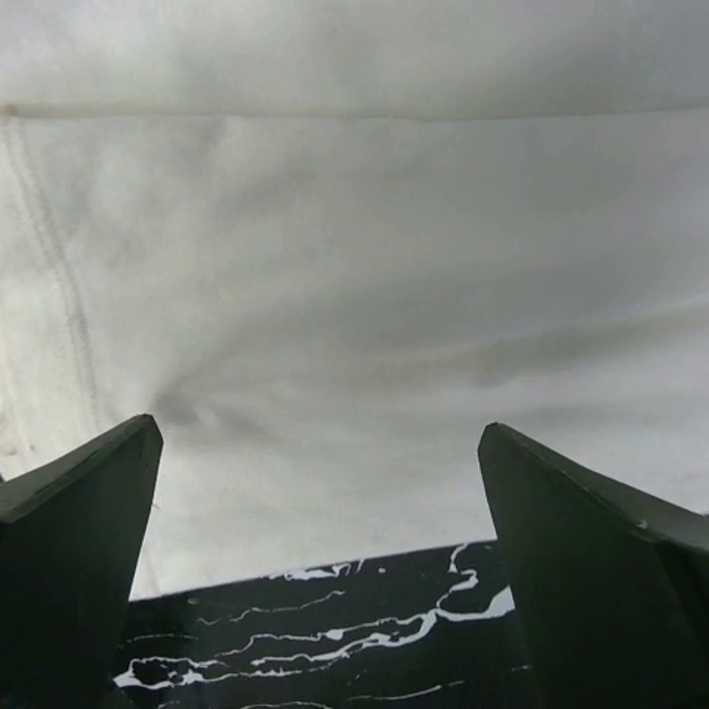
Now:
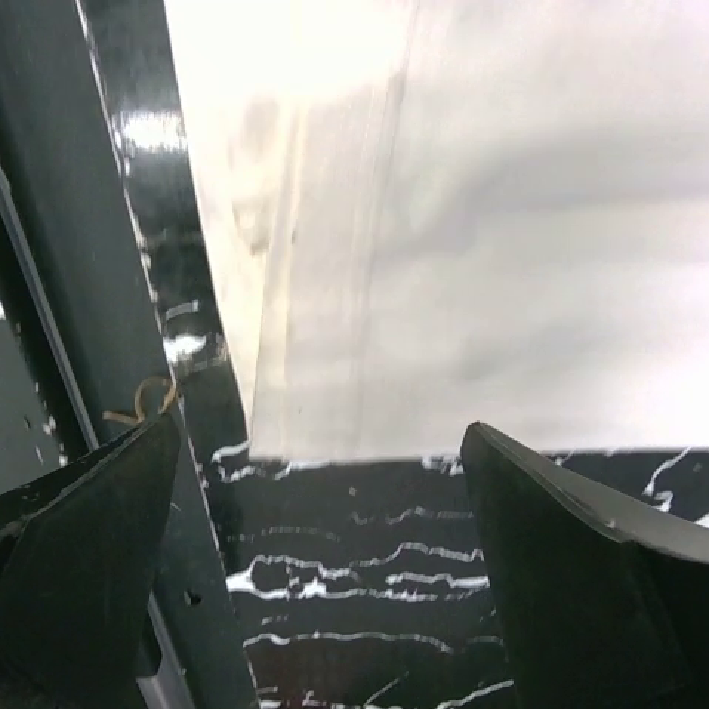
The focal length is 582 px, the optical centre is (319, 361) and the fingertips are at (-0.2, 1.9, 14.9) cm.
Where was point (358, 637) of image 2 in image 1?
[247, 707]
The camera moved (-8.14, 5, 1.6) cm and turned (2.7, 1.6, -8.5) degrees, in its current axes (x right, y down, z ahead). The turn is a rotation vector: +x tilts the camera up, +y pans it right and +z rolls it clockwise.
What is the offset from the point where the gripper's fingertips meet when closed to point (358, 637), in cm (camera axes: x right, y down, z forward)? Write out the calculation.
In image 1: (247, 707)
Lens distortion: small
With the camera's turn undone = (247, 707) rotated by (-2.7, -1.6, 8.5) degrees = (174, 731)
Parallax in x = 174 - 358 = -184 px
Pixels from centre = 174 - 319 = -145 px
Depth = (focal length × move right - pixels from centre × move ahead) / parallax = (582 × (-8.14) - (-145) × 1.6) / (-184) = (-4737.48 - (-232)) / (-184) = -4505.48 / (-184) = 24.5 cm
Right of the camera = (x - centre x) × depth / focal length = (358 - 319) × 24.5 / 582 = 1.6 cm
Down from the camera = (y - centre y) × depth / focal length = (637 - 361) × 24.5 / 582 = 11.6 cm
From the fingertips = (right, down, depth) - fingertips = (1.6, 11.6, 24.5) - (-0.2, 1.9, 14.9) = (1.8, 9.7, 9.6) cm
Between the fingers? no
